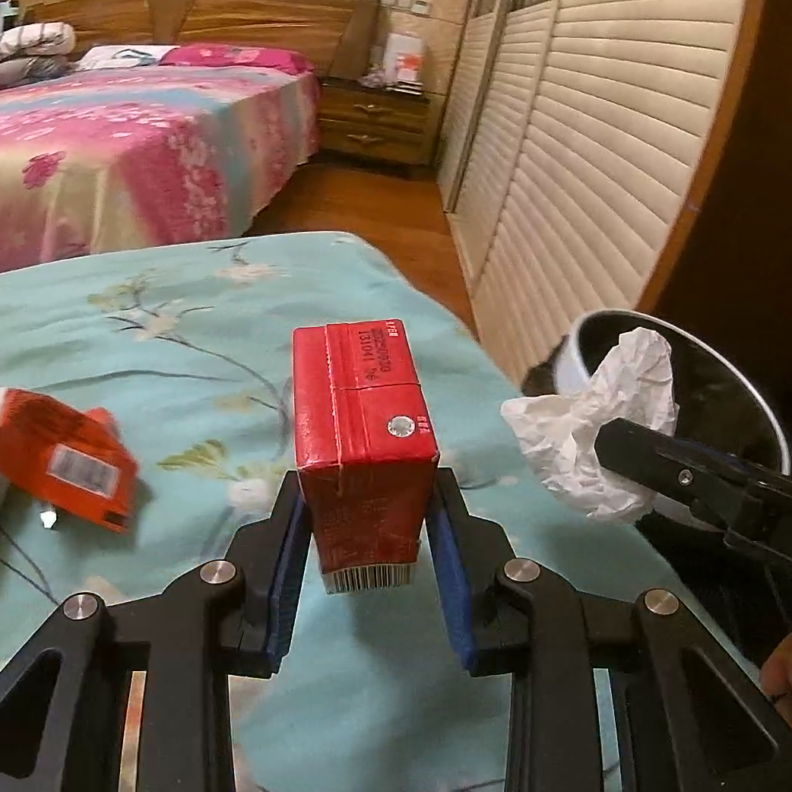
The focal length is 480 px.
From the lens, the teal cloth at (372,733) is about 13.1cm away.
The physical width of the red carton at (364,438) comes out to 2.9cm.
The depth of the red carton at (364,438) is 9.9cm.
